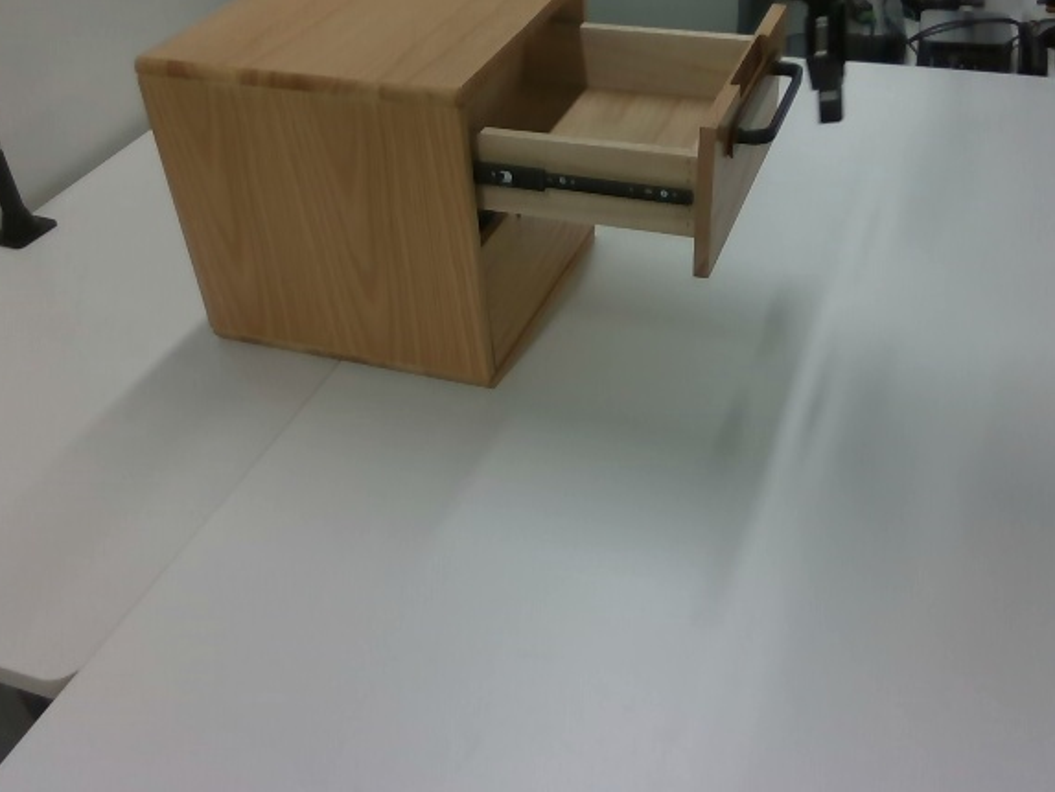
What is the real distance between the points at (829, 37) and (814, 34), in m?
0.014
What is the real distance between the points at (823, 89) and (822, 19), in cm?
7.8
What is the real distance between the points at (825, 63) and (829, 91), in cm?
6.4
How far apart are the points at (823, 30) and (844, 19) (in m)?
0.027
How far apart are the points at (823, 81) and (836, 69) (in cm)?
3.3
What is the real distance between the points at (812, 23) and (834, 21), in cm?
1.9
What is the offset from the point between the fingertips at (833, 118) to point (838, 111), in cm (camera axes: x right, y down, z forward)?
0.2, -0.4, -1.3
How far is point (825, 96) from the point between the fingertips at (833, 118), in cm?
3.3
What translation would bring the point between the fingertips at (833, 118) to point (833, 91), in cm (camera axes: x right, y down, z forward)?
-0.8, -1.9, -3.1
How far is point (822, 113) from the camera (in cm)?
106.6
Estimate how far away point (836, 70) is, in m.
0.992
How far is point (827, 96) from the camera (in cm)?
104.9
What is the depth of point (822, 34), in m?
0.982
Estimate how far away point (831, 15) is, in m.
0.976
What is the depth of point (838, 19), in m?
0.996
